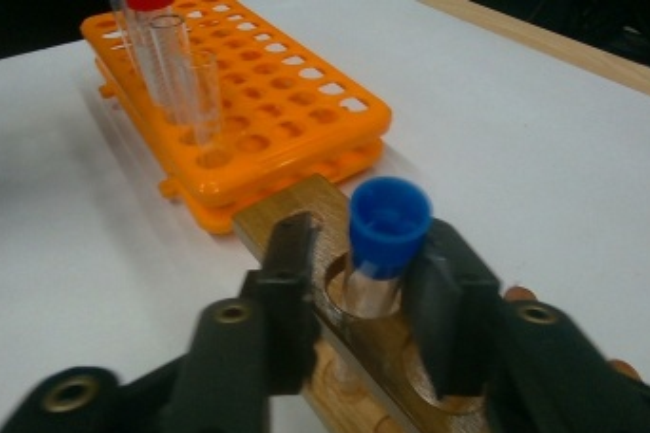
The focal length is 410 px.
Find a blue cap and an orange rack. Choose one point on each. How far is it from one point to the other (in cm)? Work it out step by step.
Blue cap: pixel (390, 204), depth ~ 7.4 cm
Orange rack: pixel (306, 120), depth ~ 23.2 cm
Difference across the image ~ 5.9 cm
Depth difference = 23.2 - 7.4 = 15.8 cm
Straight-line distance = sqrt(difference across the image**2 + depth difference**2) = sqrt(5.9**2 + 15.8**2) = 16.9 cm
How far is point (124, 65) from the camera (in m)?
0.28
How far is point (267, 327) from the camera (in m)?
0.07
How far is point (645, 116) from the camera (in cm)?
31.4
